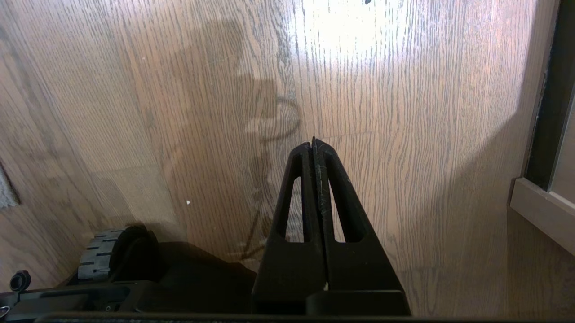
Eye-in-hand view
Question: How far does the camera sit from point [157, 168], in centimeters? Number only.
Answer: 49.9

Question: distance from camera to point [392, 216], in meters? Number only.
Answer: 0.538

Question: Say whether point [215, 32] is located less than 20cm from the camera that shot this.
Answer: no

